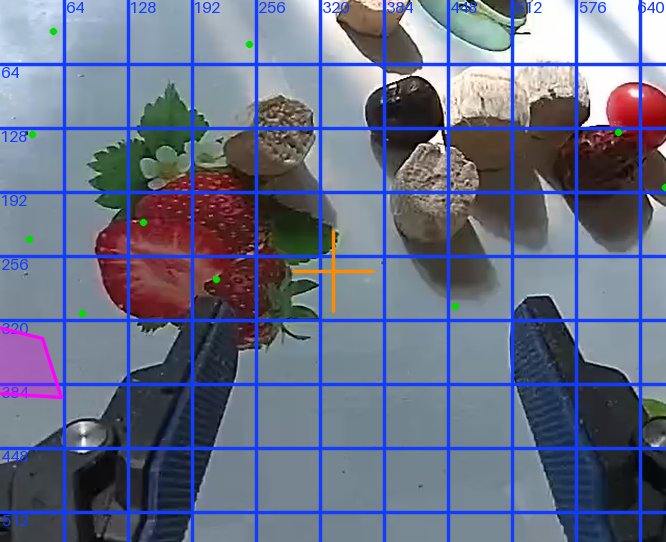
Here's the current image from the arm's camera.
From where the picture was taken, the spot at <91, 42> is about 21 centimetres away.
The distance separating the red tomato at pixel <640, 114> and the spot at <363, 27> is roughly 12 centimetres.
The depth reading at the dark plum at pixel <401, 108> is 21 centimetres.
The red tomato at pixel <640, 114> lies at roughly 24 centimetres from the camera.
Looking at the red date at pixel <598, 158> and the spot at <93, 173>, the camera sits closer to the spot at <93, 173>.
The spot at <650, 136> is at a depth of 24 centimetres.
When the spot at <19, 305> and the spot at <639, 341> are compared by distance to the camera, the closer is the spot at <19, 305>.
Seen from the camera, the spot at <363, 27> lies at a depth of 24 centimetres.
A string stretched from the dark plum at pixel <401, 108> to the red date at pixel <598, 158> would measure 8 centimetres.
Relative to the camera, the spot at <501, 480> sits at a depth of 18 centimetres.
